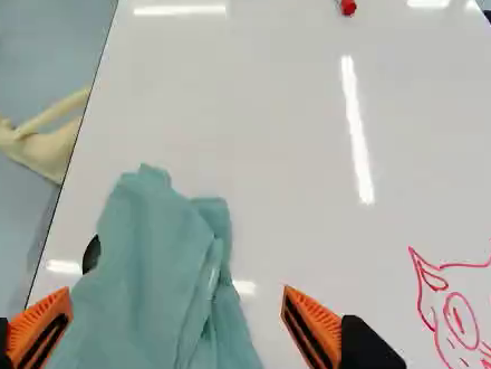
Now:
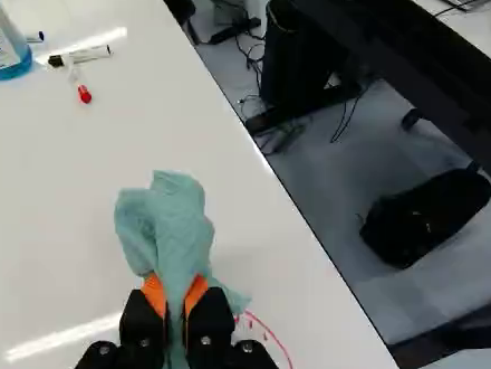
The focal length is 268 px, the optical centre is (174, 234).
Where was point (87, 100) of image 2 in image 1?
[349, 13]
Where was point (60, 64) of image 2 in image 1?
out of view
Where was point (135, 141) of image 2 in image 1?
[406, 68]
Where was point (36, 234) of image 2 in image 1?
[282, 119]
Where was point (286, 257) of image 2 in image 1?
out of view
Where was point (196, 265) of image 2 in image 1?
moved
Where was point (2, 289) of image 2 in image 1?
[240, 156]
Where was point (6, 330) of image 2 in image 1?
[241, 194]
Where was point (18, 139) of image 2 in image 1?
[266, 28]
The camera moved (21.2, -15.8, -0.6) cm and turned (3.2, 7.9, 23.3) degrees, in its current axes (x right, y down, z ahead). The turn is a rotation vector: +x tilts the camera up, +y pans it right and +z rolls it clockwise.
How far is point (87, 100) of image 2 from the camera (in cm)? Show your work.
Match in image 1: (349, 13)
Lens distortion: too large to triangulate
Estimated depth: about 45.2 cm
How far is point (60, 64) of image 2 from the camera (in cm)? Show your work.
Match in image 1: out of view, so can't triangulate
Estimated depth: about 50.8 cm
